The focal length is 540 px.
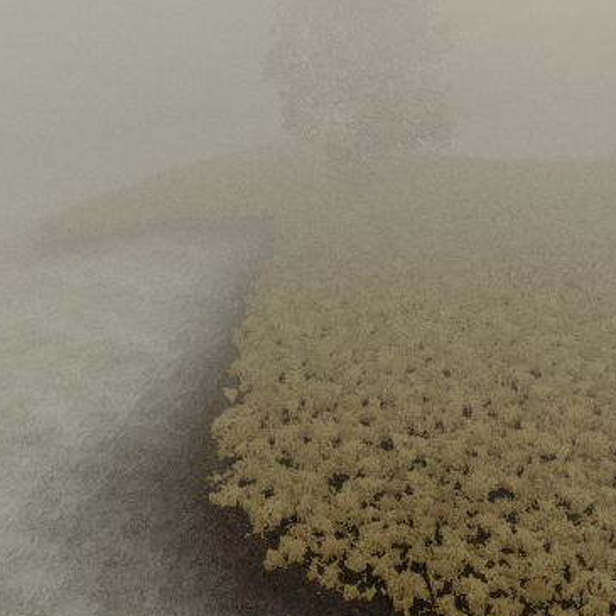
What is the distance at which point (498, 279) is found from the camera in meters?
23.4

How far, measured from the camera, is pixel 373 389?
56.7 feet

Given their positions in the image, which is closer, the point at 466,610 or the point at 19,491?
the point at 466,610

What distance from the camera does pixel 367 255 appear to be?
27879 millimetres

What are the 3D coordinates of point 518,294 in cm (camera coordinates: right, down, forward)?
(826, -59, 2195)

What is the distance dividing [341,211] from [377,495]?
23.7 m

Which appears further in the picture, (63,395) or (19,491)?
(63,395)

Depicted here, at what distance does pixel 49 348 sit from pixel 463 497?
17.7 meters

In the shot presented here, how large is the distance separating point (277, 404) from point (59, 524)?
6774mm

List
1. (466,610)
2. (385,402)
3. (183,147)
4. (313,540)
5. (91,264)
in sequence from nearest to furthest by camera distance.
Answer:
(466,610), (313,540), (385,402), (91,264), (183,147)

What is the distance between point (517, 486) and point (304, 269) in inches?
618

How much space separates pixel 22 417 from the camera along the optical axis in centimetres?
1830

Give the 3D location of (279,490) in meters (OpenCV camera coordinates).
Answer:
(-0.78, 4.64, 14.01)

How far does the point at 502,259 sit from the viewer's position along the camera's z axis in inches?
969

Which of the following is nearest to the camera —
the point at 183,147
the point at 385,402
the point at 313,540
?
the point at 313,540

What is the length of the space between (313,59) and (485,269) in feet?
75.8

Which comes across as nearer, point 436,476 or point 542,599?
point 542,599

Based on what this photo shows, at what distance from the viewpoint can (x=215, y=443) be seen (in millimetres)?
16198

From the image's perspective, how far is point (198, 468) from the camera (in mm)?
15302

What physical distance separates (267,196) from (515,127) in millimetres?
32775

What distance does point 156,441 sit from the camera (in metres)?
16.5
